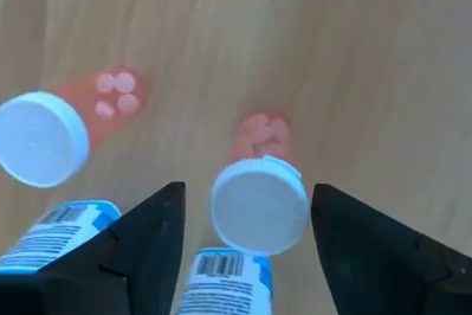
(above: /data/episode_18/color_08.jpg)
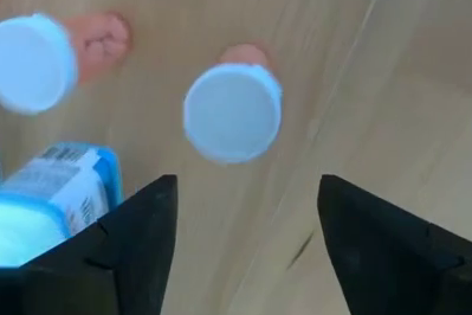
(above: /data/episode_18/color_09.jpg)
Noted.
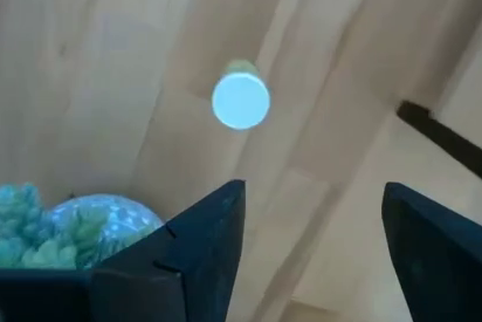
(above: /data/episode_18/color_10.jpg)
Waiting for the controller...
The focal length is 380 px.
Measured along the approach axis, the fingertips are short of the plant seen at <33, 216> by 5.0 centimeters.
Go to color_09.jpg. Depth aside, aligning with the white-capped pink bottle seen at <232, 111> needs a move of 0.4 centimeters left and 2.4 centimeters up.
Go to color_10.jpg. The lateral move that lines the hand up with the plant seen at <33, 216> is 12.3 centimeters left.
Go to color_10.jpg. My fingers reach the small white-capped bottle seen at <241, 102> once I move 2.9 centimeters left, 0.8 centimeters up and 7.5 centimeters forward.
